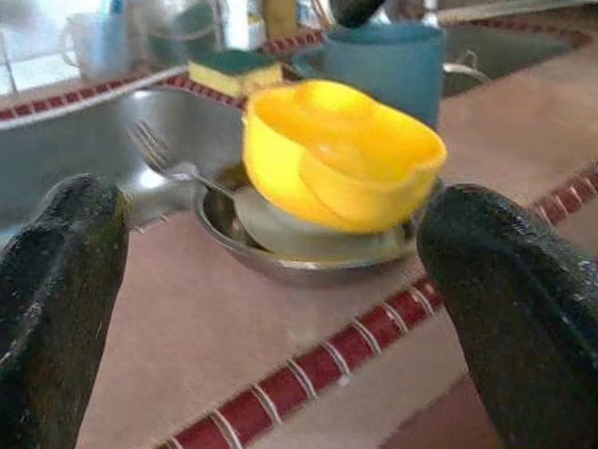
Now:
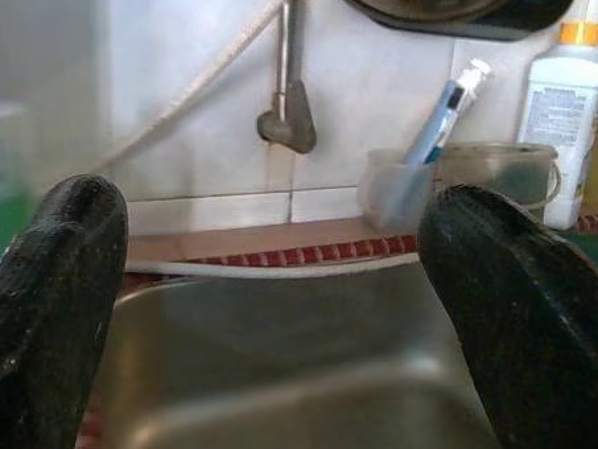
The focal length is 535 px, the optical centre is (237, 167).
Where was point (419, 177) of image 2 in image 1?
[111, 29]
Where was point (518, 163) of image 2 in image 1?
[186, 0]
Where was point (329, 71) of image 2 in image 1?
out of view
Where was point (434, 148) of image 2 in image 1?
[114, 1]
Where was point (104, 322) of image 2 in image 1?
on the gripper
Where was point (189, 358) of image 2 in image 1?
out of view
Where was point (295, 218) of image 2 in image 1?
[19, 86]
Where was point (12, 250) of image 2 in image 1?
on the gripper
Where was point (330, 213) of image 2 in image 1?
[53, 77]
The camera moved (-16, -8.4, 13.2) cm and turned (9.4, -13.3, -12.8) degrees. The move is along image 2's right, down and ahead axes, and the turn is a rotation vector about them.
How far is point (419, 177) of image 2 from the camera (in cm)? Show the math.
Match in image 1: (111, 29)
Lens distortion: small
Without the rotation = (111, 29) rotated by (-9.4, 13.3, 12.8) degrees = (261, 112)
Disparity in x = 261 - 419 = -158 px
Pixels from centre = 261 - 237 = 24 px
Depth = (focal length · move right - pixels from centre · move ahead) / disparity = (535 · (-16) - 24 · 13.2) / (-158) = (-8560 - 316.8) / (-158) = -8876.8 / (-158) = 56.2 cm
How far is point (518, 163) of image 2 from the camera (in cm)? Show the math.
Match in image 1: (186, 0)
Lens distortion: small
Without the rotation = (186, 0) rotated by (-9.4, 13.3, 12.8) degrees = (338, 98)
Disparity in x = 338 - 518 = -180 px
Pixels from centre = 338 - 237 = 101 px
Depth = (focal length · move right - pixels from centre · move ahead) / disparity = (535 · (-16) - 101 · 13.2) / (-180) = (-8560 - 1333.2) / (-180) = -9893.2 / (-180) = 55.0 cm
